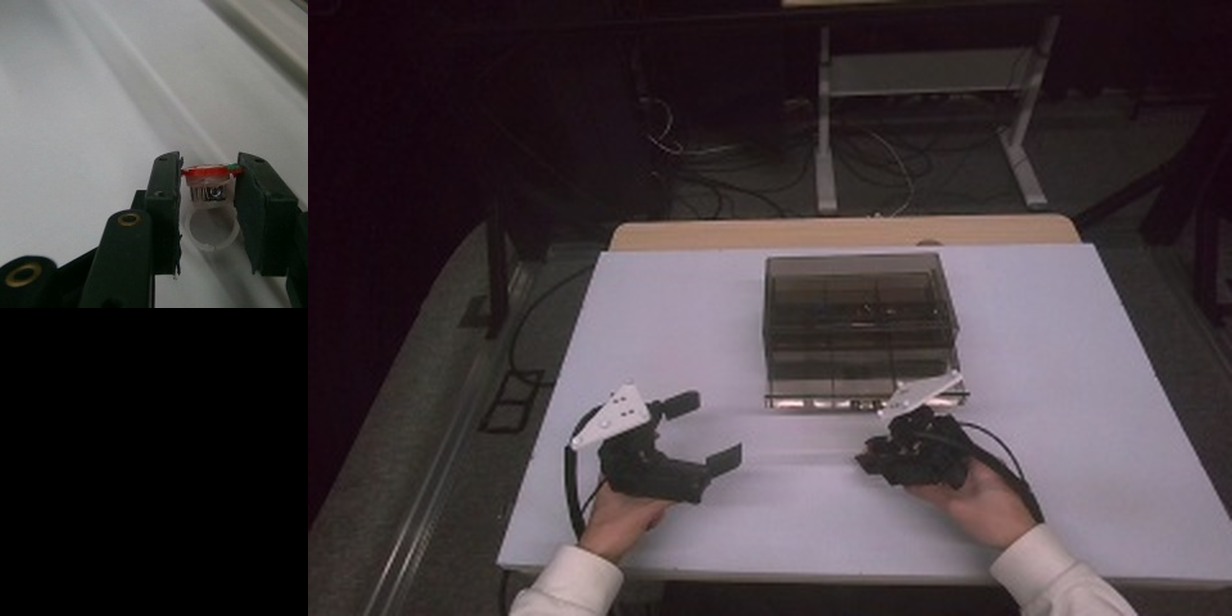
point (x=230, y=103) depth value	13.3 cm
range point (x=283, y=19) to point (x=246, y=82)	4.7 cm
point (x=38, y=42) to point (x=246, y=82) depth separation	3.9 cm
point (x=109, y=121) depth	14.3 cm
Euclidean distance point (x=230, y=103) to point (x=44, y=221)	10.2 cm
